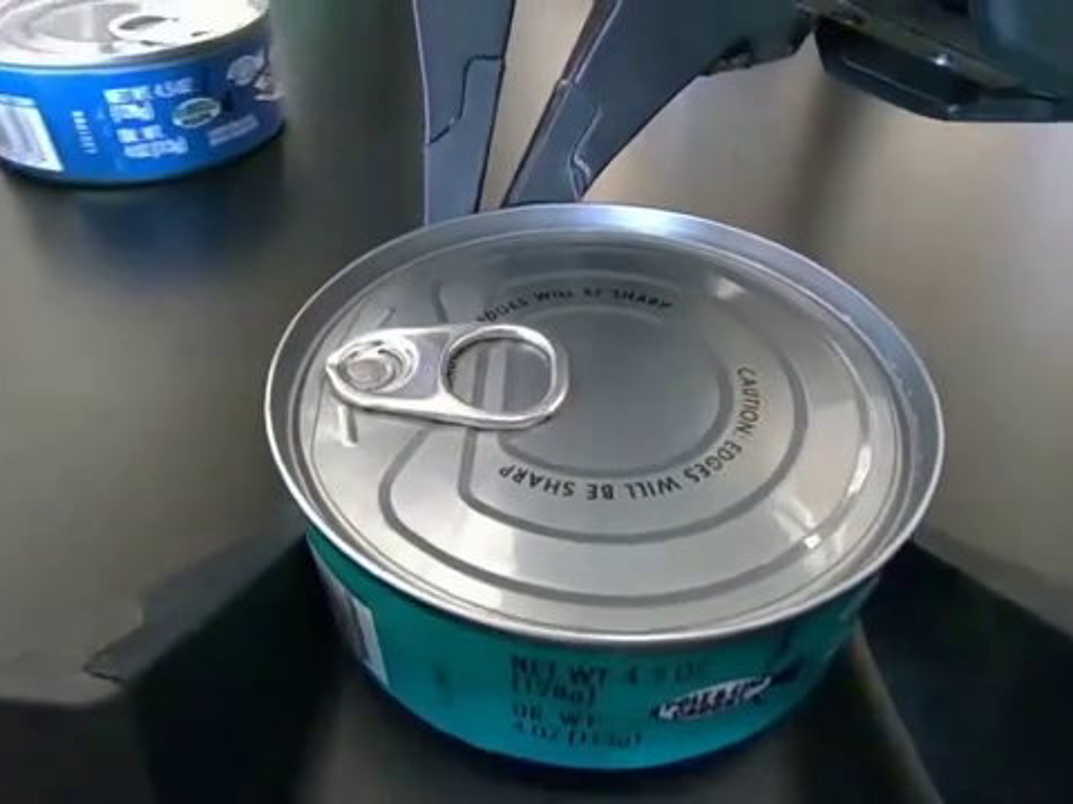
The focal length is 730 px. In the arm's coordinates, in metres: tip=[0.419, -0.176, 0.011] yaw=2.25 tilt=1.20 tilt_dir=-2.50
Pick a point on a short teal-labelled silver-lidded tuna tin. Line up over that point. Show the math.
Short teal-labelled silver-lidded tuna tin: at (609, 479)
Going straight down, the gripper lands at: (594, 535)
Offset right in the picture ≈ -0.003 m
Offset up in the picture ≈ -0.014 m (as if seen from straight overhead; perspective puts the point's pixel above the landing spot)
Picture right, in the arm's axes = (cos(yaw), sin(yaw)) = (cos(2.25), sin(2.25)) = (-0.628, 0.778)
Picture up, in the arm's axes = (-sin(yaw), cos(yaw)) = (-0.778, -0.628)
Move = offset right × picture right + offset up × picture up = -0.003 × (-0.628, 0.778) + (-0.014) × (-0.778, -0.628) = (0.013, 0.006) m
Target = tip + move = (0.419, -0.176) + (0.013, 0.006) = (0.432, -0.170) m
Length of the move = √(0.013² + 0.006²) = 0.014 m
Lined up to begin with (within 0.02 m)? 0.014 < 0.02, so yes
